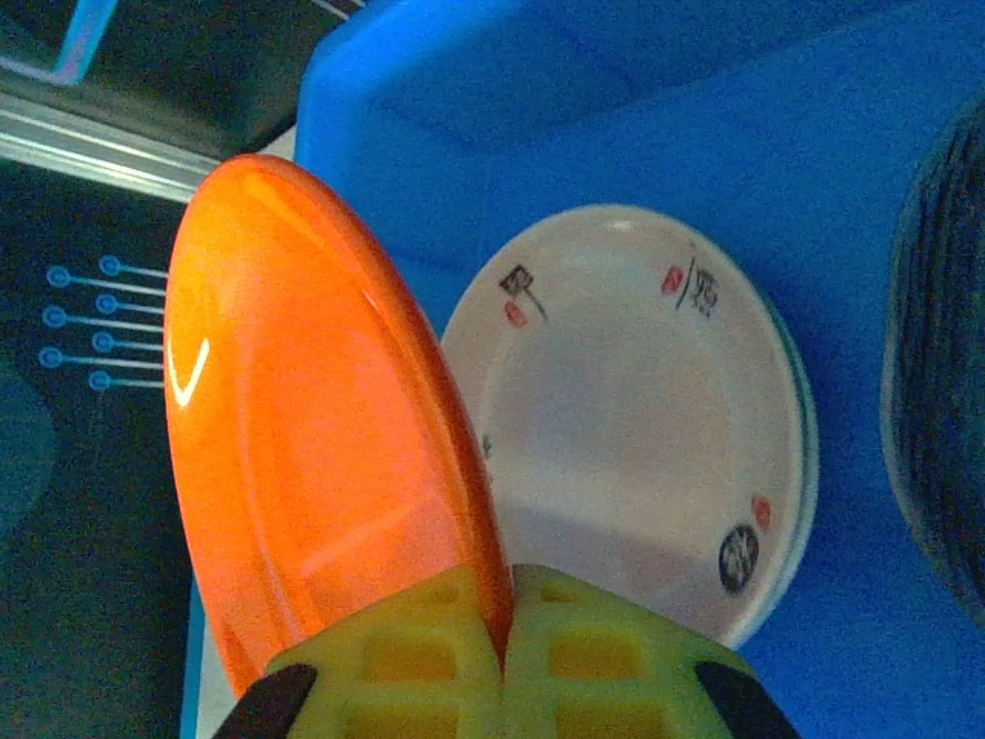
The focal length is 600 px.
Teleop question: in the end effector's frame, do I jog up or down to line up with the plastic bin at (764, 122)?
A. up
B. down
A
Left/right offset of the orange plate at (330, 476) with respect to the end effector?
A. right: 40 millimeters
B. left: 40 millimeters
B
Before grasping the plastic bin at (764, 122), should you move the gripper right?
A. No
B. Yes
B
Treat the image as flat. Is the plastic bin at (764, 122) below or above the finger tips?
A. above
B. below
A
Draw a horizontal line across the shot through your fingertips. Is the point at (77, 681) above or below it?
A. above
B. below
B
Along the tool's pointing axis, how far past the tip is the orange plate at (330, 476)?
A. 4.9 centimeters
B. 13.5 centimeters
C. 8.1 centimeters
A
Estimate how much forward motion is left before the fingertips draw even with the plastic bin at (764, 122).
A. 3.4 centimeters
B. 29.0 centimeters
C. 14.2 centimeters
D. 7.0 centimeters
C
